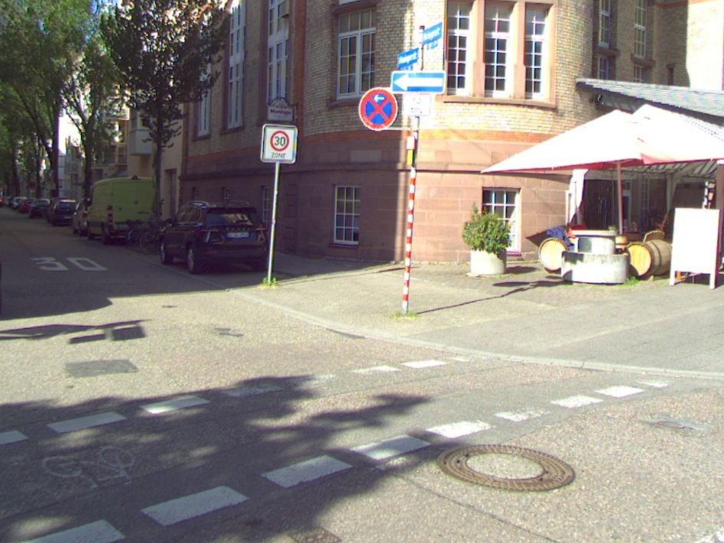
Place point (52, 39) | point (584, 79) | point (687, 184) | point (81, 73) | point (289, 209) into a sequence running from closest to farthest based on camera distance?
point (584, 79)
point (289, 209)
point (687, 184)
point (52, 39)
point (81, 73)

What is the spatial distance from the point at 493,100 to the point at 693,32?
11832 mm

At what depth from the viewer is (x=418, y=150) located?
18.2 meters

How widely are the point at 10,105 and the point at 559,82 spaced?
56.3 metres

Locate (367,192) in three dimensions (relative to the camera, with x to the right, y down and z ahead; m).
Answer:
(0.12, -1.90, 18.80)

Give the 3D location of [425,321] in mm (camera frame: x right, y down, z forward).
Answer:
(833, 636, 10352)

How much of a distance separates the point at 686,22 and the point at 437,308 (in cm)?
1970

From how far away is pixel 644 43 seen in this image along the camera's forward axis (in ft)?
85.7

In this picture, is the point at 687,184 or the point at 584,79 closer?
the point at 584,79

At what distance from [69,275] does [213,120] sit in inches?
598

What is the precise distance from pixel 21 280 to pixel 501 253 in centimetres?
944

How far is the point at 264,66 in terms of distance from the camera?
79.9 feet

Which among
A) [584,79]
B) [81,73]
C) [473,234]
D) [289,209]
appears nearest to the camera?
[473,234]

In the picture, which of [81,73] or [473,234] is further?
[81,73]

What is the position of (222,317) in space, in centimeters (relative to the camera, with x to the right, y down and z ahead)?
(-186, 59, 1002)

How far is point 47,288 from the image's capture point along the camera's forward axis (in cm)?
1296

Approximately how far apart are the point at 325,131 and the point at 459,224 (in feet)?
14.5

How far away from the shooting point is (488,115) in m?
18.1

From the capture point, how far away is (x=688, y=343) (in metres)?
9.14

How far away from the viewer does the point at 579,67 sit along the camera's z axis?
19.2 metres

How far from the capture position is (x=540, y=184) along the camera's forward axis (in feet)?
61.0

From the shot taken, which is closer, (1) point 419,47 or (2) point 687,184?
(1) point 419,47

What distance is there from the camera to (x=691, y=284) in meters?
13.8
